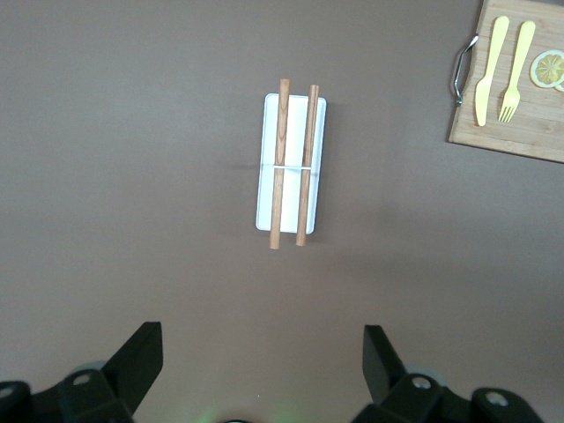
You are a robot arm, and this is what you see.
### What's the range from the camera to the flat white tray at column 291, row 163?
Estimated at 53.4 cm.

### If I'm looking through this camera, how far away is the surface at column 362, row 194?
It's about 62.1 cm away.

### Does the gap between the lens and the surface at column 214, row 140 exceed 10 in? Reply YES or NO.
YES

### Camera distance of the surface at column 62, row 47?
I'd estimate 58.5 cm.

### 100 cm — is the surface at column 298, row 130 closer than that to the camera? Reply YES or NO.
YES

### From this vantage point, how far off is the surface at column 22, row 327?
67.0 cm or so.

